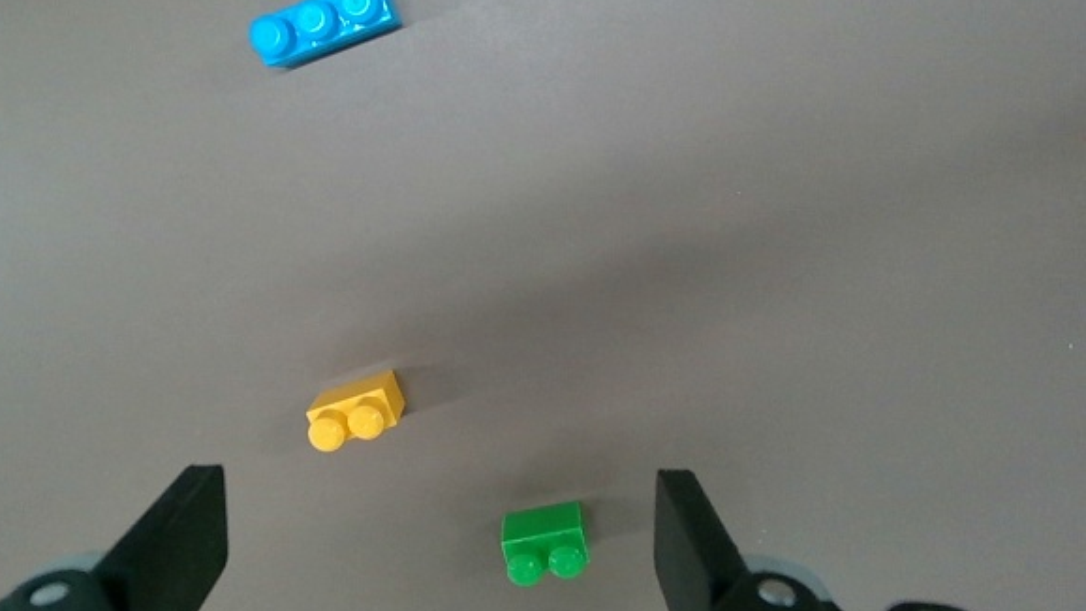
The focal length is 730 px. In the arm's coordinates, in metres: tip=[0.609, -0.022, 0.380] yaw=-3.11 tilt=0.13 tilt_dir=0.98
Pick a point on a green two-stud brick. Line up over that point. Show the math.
Green two-stud brick: at (542, 538)
Going straight down, the gripper lands at: (516, 190)
Offset right in the picture ≈ 0.018 m
Offset up in the picture ≈ -0.260 m
Picture right, in the arm's axes = (cos(yaw), sin(yaw)) = (cos(-3.11), sin(-3.11)) = (-1.000, -0.032)
Picture up, in the arm's axes = (-sin(yaw), cos(yaw)) = (0.032, -1.000)
Move = offset right × picture right + offset up × picture up = 0.018 × (-1.000, -0.032) + (-0.260) × (0.032, -1.000) = (-0.026, 0.259) m
Goal = tip + move = (0.609, -0.022) + (-0.026, 0.259) = (0.583, 0.237) m
Distance to move = √((-0.026)² + 0.259²) = 0.260 m
Lined up before the move (within 0.02 m)? 0.260 ≥ 0.02, so no
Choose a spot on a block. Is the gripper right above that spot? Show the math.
Block: at (357, 12)
Going straight down, the gripper lands at: (516, 190)
Offset right in the picture ≈ -0.100 m
Offset up in the picture ≈ 0.128 m
Picture right, in the arm's axes = (cos(yaw), sin(yaw)) = (cos(-3.11), sin(-3.11)) = (-1.000, -0.032)
Picture up, in the arm's axes = (-sin(yaw), cos(yaw)) = (0.032, -1.000)
Move = offset right × picture right + offset up × picture up = -0.100 × (-1.000, -0.032) + 0.128 × (0.032, -1.000) = (0.104, -0.125) m
Goal = tip + move = (0.609, -0.022) + (0.104, -0.125) = (0.713, -0.147) m
Distance to move = √(0.104² + (-0.125)²) = 0.163 m
Lined up (within 0.02 m)? 0.163 ≥ 0.02, so no
